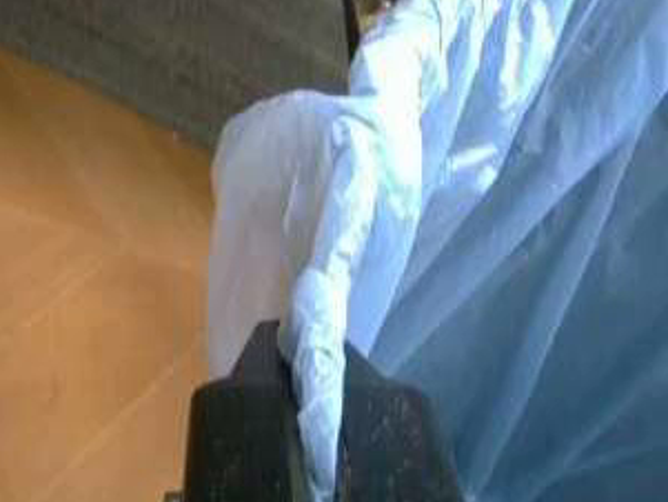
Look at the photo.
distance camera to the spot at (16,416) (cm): 76.6
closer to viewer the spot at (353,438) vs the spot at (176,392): spot at (353,438)
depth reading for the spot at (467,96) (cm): 17.9
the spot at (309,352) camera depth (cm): 10.6
